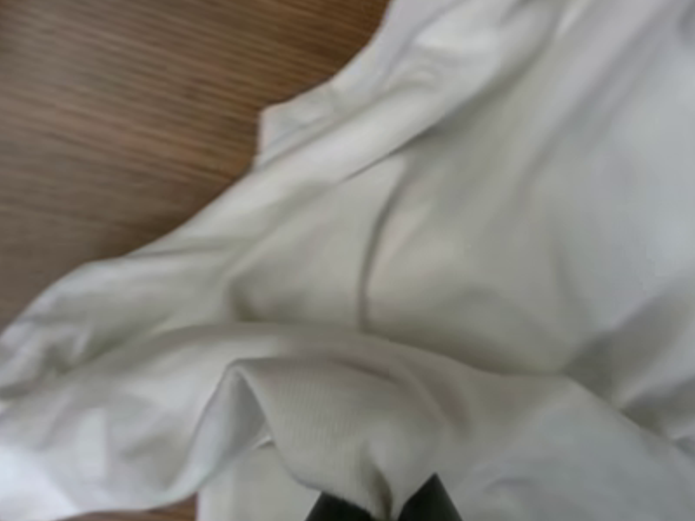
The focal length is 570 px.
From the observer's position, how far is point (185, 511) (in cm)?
21.2

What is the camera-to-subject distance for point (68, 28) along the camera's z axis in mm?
176

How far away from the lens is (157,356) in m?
0.185

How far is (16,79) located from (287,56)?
81 millimetres

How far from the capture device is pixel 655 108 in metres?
0.199

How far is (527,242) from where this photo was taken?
0.204 meters

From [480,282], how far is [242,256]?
0.279 feet

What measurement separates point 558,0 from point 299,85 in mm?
91

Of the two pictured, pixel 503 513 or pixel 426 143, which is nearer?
pixel 426 143

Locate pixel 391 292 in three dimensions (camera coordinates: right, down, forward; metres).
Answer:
(0.016, 0.012, 0.203)

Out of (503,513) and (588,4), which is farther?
(503,513)

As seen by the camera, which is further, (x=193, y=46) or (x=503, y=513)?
(x=503, y=513)

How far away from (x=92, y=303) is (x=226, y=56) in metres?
0.090

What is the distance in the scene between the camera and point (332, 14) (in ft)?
0.598

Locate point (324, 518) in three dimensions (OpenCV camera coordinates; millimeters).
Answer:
(-3, 32, 69)

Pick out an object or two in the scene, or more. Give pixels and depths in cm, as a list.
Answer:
- shirt [563,224]: 20.4 cm

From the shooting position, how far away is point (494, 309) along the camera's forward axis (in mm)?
207

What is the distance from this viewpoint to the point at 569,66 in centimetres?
19.0
